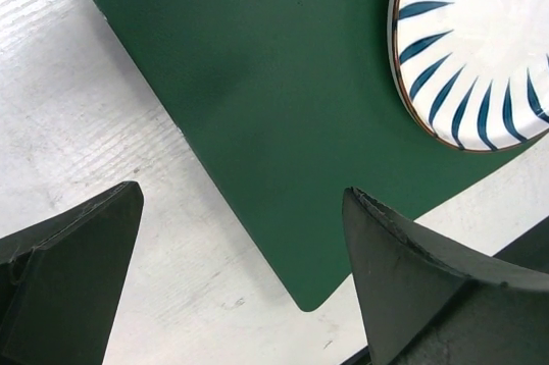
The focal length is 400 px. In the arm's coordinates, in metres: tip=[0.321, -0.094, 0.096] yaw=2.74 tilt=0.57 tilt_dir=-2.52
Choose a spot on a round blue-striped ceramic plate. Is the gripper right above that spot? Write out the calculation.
Round blue-striped ceramic plate: at (486, 22)
Going straight down, the gripper lands at: (200, 124)
Error right in the image ≈ 0.181 m
Error up in the image ≈ 0.050 m
Image right, in the arm's axes = (cos(yaw), sin(yaw)) = (cos(2.74), sin(2.74)) = (-0.920, 0.391)
Image up, in the arm's axes = (-sin(yaw), cos(yaw)) = (-0.391, -0.920)
Move = error right * image right + error up * image up = 0.181 * (-0.920, 0.391) + 0.050 * (-0.391, -0.920) = (-0.186, 0.025) m
Goal = tip + move = (0.321, -0.094) + (-0.186, 0.025) = (0.135, -0.069) m
Distance to move = sqrt((-0.186)^2 + 0.025^2) = 0.188 m
Lined up (within 0.02 m)? 0.188 >= 0.02, so no
